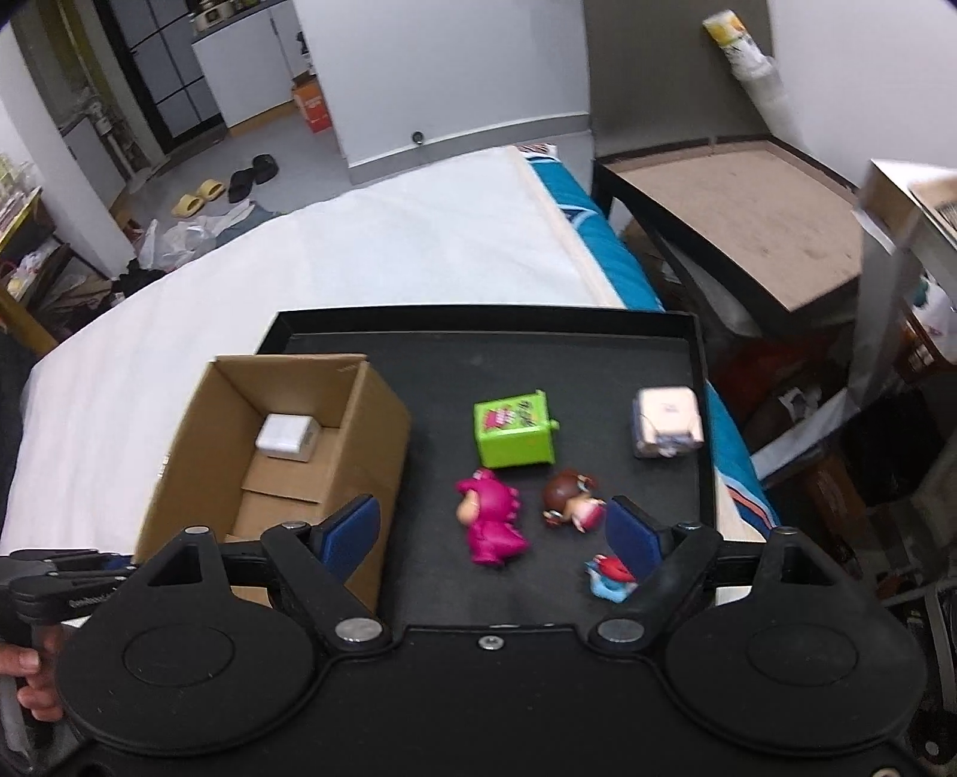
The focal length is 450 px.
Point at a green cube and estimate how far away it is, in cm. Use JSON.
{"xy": [515, 427], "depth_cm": 30.6}
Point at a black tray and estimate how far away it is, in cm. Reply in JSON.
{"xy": [598, 360], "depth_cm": 38.1}
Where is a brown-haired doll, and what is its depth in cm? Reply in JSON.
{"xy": [570, 501], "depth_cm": 29.5}
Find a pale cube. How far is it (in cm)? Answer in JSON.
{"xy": [666, 421], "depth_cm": 29.5}
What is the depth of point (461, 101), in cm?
131.6
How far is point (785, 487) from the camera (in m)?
0.59
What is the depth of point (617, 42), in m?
0.52
